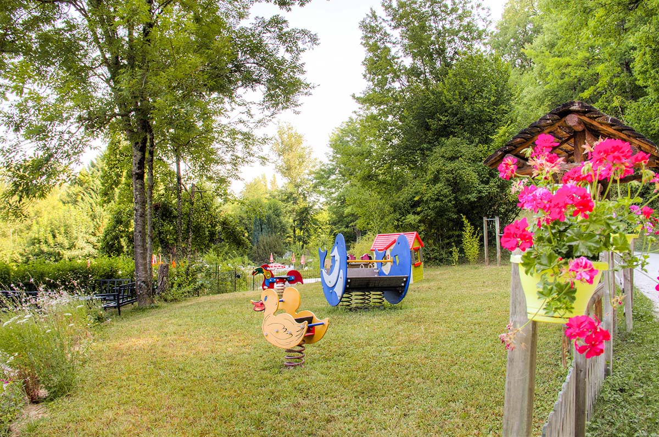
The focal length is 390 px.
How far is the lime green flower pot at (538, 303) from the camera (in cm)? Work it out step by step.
Endpoints: (512, 263), (607, 263)
Physical size ~ 36.2 cm
Size in pixels = 607 - 512 = 95 px
Distance = focal length * physical size / size in pixels = 390 * 36.2 / 95 = 148.6 cm
